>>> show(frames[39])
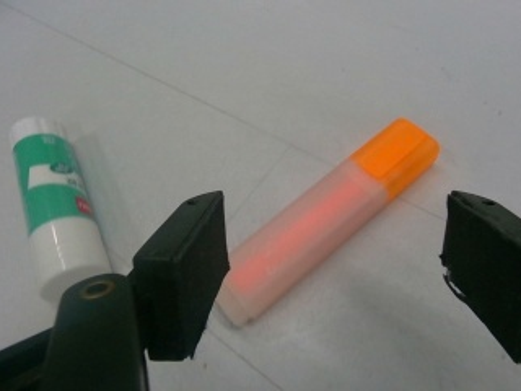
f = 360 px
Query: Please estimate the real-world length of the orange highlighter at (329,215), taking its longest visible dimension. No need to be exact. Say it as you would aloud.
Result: Eleven centimetres.
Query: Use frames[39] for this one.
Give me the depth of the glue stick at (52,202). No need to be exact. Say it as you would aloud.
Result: Fifteen centimetres.
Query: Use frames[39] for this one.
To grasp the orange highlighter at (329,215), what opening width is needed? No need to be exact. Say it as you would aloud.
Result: Three centimetres.
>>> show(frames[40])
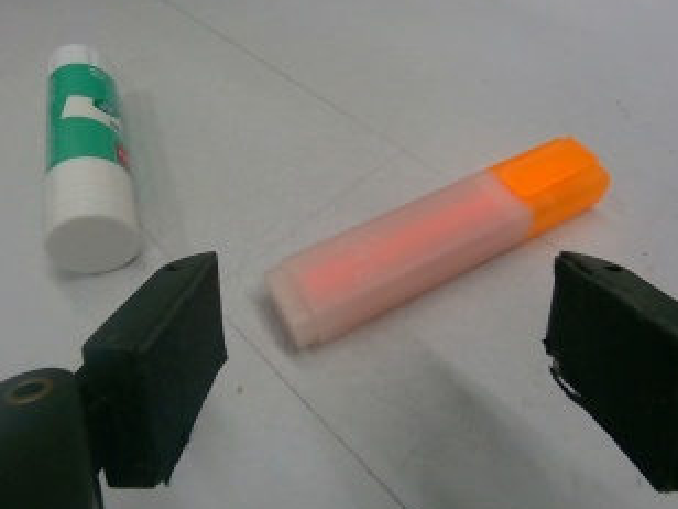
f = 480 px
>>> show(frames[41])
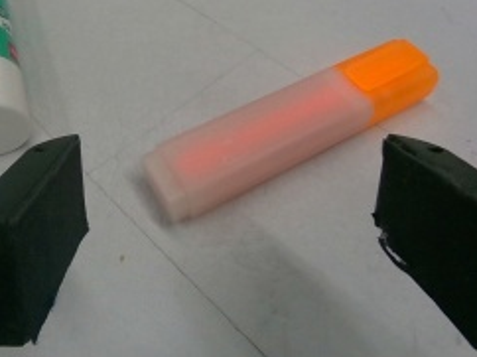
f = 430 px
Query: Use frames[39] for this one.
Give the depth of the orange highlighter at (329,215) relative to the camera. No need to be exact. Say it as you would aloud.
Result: Fifteen centimetres.
